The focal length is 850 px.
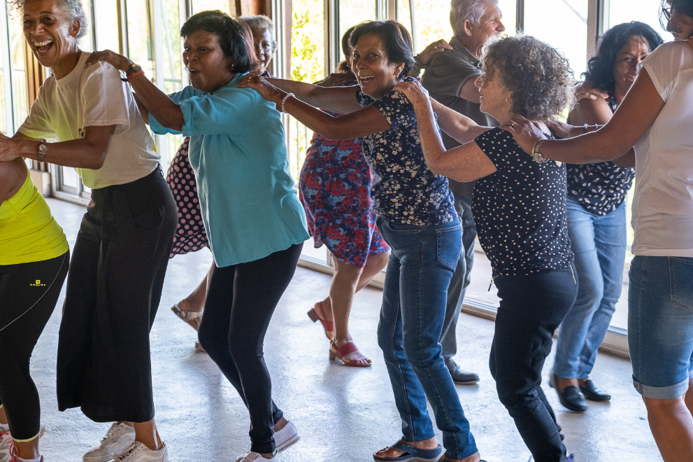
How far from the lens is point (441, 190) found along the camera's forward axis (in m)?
2.84

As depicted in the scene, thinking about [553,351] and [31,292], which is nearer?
[31,292]

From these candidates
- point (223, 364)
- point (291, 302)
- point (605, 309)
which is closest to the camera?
point (223, 364)

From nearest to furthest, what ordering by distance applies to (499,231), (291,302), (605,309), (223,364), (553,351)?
(499,231) < (223,364) < (605,309) < (553,351) < (291,302)

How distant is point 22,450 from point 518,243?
181cm

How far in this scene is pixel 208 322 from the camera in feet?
9.82

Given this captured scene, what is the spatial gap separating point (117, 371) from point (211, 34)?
1.19 meters

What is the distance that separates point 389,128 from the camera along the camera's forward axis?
2.77 m

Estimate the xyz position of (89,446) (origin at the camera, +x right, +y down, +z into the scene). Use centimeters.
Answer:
(-100, 84, 332)

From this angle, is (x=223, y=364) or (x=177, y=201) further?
(x=177, y=201)

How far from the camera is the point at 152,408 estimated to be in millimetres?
3038

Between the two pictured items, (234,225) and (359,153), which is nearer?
(234,225)

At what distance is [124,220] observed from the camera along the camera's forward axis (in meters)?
2.85

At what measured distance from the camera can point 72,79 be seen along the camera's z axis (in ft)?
9.22

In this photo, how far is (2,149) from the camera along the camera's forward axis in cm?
258

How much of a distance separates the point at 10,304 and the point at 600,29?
3.16m

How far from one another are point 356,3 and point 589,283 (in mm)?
3146

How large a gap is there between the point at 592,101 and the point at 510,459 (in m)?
1.44

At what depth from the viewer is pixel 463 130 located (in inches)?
117

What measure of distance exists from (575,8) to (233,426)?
2.82 m

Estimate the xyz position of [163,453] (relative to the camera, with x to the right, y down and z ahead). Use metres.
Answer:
(-0.67, 0.81, 3.11)

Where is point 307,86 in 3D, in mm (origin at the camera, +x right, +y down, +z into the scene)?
(-159, -588, 3482)

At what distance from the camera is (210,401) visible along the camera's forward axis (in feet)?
12.5
